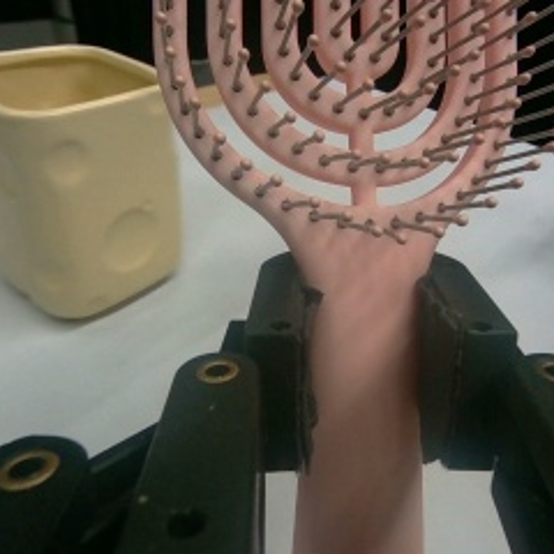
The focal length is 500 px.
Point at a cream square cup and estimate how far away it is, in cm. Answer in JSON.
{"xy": [68, 174], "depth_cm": 20.2}
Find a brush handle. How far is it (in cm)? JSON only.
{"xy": [363, 347], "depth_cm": 9.2}
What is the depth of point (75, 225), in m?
0.215
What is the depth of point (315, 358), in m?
0.092
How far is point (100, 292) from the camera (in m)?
0.245
